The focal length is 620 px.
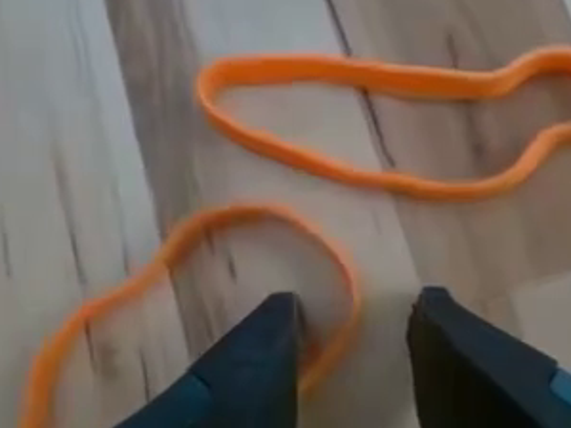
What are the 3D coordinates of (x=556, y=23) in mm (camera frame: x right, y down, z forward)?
(52, -36, 117)

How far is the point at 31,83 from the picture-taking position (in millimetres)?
131

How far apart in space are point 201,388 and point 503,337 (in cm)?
4.2

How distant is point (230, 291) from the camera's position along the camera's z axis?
116mm

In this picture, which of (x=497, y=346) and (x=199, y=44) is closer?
(x=497, y=346)

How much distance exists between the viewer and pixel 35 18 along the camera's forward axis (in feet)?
0.440

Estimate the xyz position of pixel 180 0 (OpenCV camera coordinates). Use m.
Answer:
(-0.022, -0.044, 0.130)

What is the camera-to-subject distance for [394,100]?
11.8cm

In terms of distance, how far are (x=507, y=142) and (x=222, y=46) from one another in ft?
0.193

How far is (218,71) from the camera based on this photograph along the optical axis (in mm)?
122

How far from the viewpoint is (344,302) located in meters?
0.112

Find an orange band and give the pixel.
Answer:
(199, 306)

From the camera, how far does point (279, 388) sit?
0.075m

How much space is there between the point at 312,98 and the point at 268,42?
15mm

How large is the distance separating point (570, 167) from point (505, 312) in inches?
1.15

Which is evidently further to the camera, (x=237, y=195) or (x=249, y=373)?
(x=237, y=195)

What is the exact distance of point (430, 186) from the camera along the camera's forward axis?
4.42 inches
